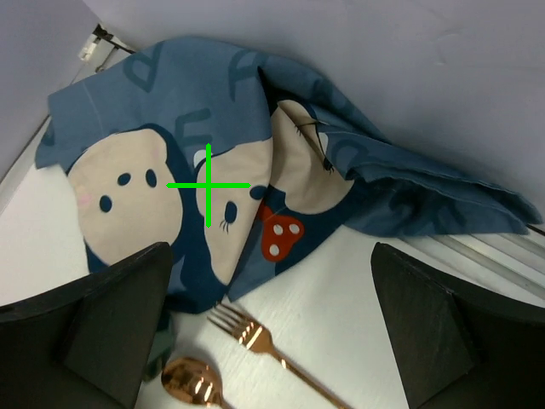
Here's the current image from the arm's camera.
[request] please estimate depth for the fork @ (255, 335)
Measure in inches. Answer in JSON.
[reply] {"estimate_in": 11.5}
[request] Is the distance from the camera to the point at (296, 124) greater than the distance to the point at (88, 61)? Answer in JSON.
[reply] {"estimate": false}
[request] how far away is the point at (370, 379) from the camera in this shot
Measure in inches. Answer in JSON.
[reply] {"estimate_in": 10.7}
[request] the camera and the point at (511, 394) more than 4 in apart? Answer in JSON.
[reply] {"estimate": false}
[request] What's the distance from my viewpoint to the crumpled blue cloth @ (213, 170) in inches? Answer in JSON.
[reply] {"estimate_in": 11.2}
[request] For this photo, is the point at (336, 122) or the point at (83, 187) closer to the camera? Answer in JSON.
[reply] {"estimate": "point at (336, 122)"}
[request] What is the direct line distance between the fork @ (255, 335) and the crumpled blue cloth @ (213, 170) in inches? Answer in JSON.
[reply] {"estimate_in": 5.8}
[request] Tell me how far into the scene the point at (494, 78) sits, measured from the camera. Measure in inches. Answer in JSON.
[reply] {"estimate_in": 7.0}
